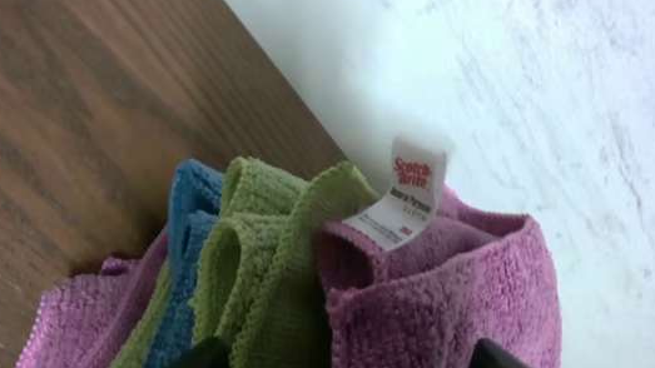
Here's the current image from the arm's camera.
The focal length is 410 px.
sideways and vertical correction to aim the gripper at the cloth @ [257, 276]? In centimetres, please. Needs 2.0cm to the left and 1.6cm up to point at the cloth @ [257, 276].
How far does the hand have to reach forward to get level with the cloth @ [257, 276]? In centimetres, please. About 1.0cm, forward only.
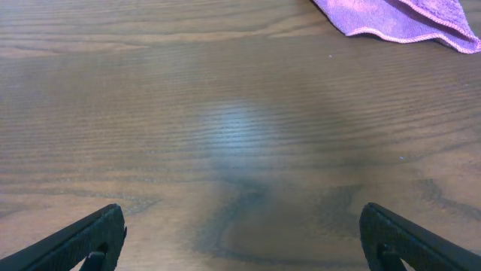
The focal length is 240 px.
sideways and vertical correction to aim the gripper at the cloth @ [404, 21]? In centimetres, please. Needs 18.4cm to the right and 7.4cm up to point at the cloth @ [404, 21].
How far does the hand have to reach forward to get level with the cloth @ [404, 21]? In centimetres, please. About 22.7cm, forward only.
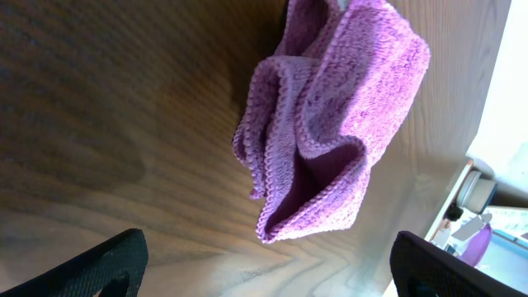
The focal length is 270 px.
sideways and vertical correction to aim the gripper at the cloth @ [334, 86]? In centimetres, please. Needs 2.7cm to the right and 4.8cm up to point at the cloth @ [334, 86].
How far does the hand have to reach forward to get level with the cloth @ [334, 86]? In centimetres, please. About 3.2cm, forward only.
